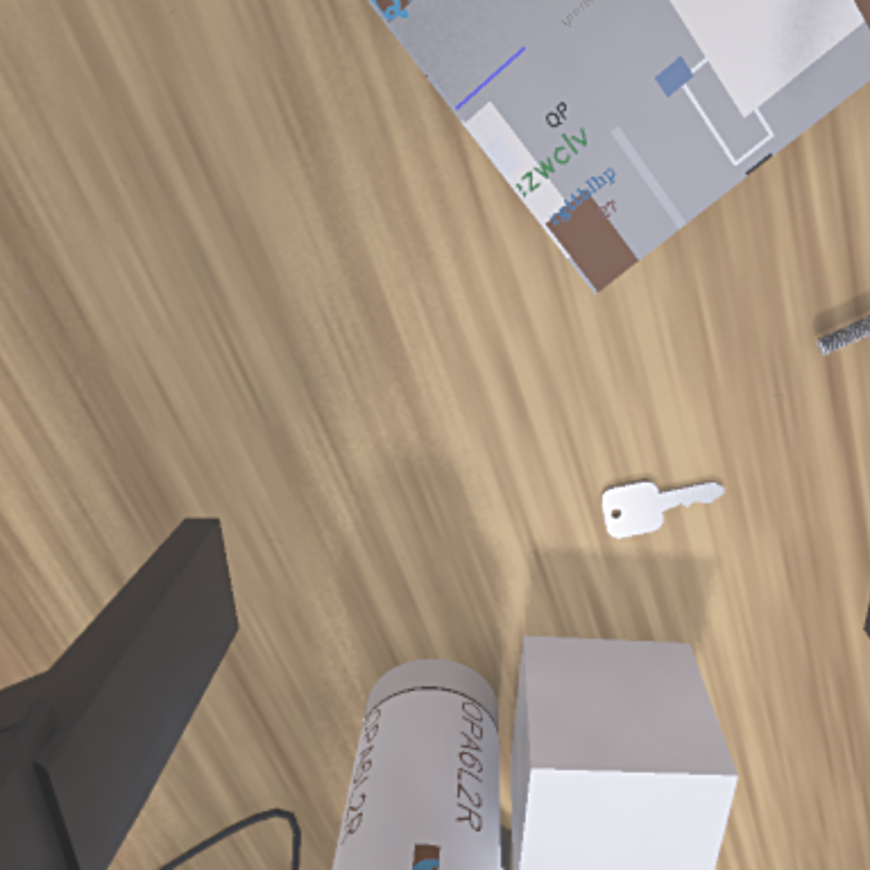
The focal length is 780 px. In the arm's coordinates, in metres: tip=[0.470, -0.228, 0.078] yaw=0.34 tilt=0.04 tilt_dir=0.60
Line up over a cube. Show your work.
Cube: at (617, 757)
Where the gripper would land: (524, 357)
Gap right in the image ~ 0.025 m
Gap up in the image ~ -0.109 m
Image right, in the arm's axes = (cos(yaw), sin(yaw)) = (cos(0.34), sin(0.34)) = (0.943, 0.333)
Image up, in the arm's axes = (-sin(yaw), cos(yaw)) = (-0.333, 0.943)
Move = gap right * image right + gap up * image up = 0.025 * (0.943, 0.333) + (-0.109) * (-0.333, 0.943) = (0.060, -0.094) m
Goal = tip + move = (0.470, -0.228) + (0.060, -0.094) = (0.530, -0.322) m
Distance to move = sqrt(0.060**2 + (-0.094)**2) = 0.112 m
Lined up before moving (within 0.02 m)? 0.112 >= 0.02, so no
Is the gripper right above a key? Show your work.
Key: at (649, 504)
Where the gripper would land: (524, 357)
Gap right in the image ~ 0.041 m
Gap up in the image ~ -0.051 m
Image right, in the arm's axes = (cos(yaw), sin(yaw)) = (cos(0.34), sin(0.34)) = (0.943, 0.333)
Image up, in the arm's axes = (-sin(yaw), cos(yaw)) = (-0.333, 0.943)
Move = gap right * image right + gap up * image up = 0.041 * (0.943, 0.333) + (-0.051) * (-0.333, 0.943) = (0.056, -0.034) m
Goal = tip + move = (0.470, -0.228) + (0.056, -0.034) = (0.526, -0.262) m
Distance to move = sqrt(0.056**2 + (-0.034)**2) = 0.066 m
Lined up (within 0.02 m)? 0.066 >= 0.02, so no
